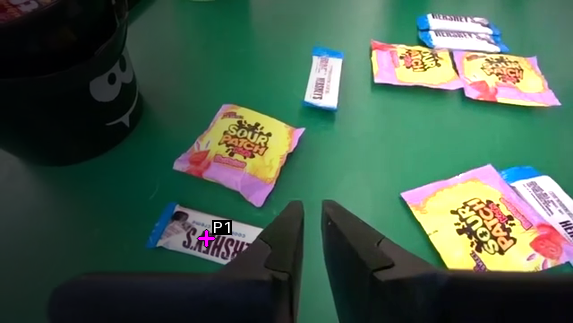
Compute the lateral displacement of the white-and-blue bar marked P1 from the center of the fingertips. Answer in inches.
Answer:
left 2.5 inches
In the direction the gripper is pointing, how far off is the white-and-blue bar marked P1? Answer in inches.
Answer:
~2.5 inches
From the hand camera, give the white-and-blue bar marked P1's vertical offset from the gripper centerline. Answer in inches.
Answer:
down 2.1 inches
